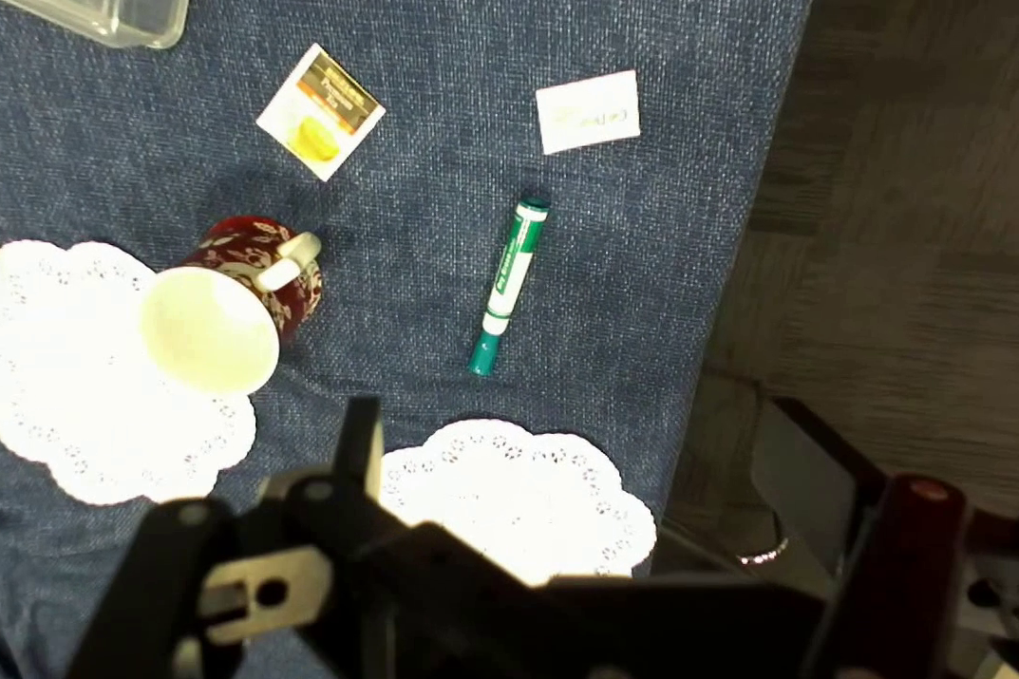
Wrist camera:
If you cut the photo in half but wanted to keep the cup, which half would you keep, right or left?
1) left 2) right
1
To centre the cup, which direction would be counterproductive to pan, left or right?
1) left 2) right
2
